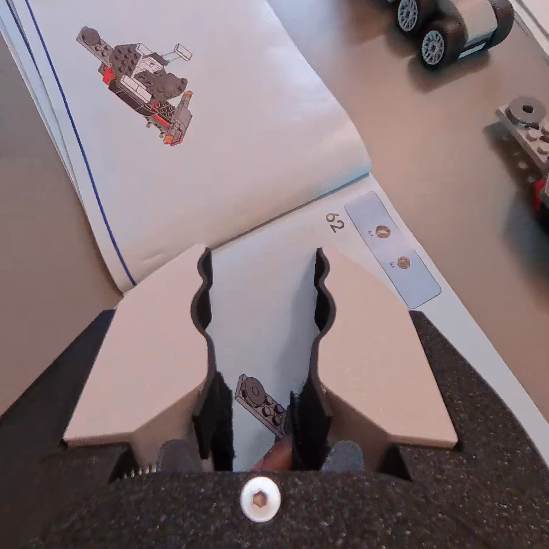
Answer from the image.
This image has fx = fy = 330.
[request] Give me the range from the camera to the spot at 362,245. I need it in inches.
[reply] 5.9 inches
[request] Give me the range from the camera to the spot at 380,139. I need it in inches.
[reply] 6.5 inches
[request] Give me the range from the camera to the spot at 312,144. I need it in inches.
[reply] 6.2 inches
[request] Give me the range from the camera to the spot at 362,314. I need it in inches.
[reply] 3.6 inches
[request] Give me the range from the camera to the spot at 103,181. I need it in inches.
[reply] 6.0 inches
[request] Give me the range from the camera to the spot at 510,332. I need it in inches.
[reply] 5.6 inches
